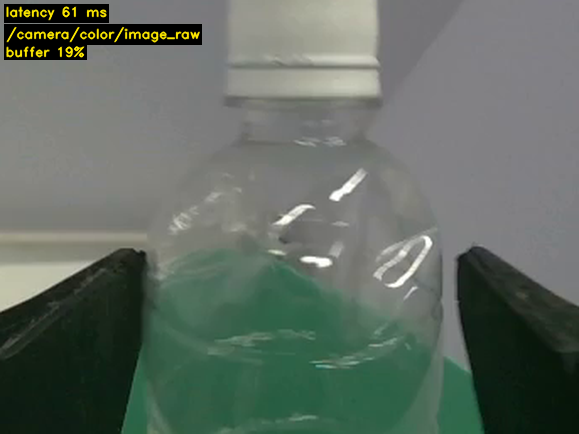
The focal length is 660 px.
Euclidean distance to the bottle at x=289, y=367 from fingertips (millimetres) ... 26
